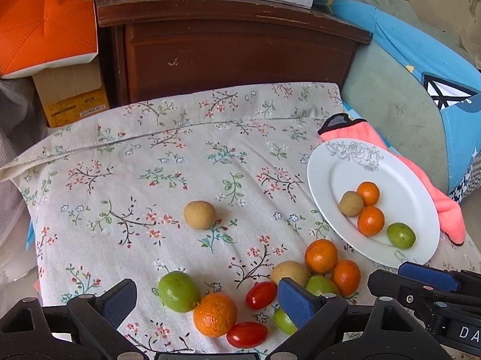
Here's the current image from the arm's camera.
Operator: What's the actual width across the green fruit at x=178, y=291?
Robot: 3.3 centimeters
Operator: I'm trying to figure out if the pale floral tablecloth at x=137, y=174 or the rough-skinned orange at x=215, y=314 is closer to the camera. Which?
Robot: the rough-skinned orange
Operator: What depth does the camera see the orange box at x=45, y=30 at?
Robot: 25.6 centimeters
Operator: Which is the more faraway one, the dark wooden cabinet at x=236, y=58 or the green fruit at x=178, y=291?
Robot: the dark wooden cabinet
